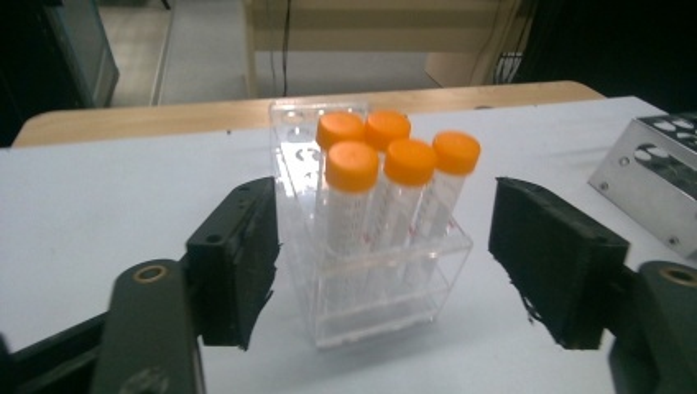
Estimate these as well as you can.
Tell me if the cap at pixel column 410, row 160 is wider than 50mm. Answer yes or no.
No.
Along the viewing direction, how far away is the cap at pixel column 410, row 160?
About 141mm.
